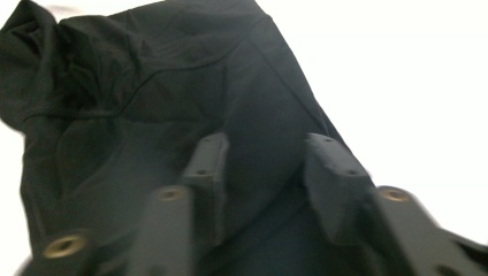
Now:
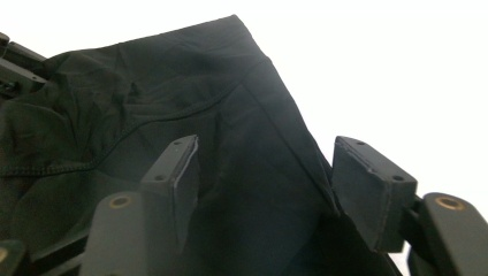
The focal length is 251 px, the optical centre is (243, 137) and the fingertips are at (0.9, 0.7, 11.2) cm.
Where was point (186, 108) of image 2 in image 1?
[196, 61]
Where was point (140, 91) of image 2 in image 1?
[152, 48]
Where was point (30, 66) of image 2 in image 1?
[45, 28]
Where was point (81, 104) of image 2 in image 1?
[102, 60]
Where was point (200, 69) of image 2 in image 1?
[207, 28]
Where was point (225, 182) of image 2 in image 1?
[233, 119]
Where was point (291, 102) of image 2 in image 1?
[290, 53]
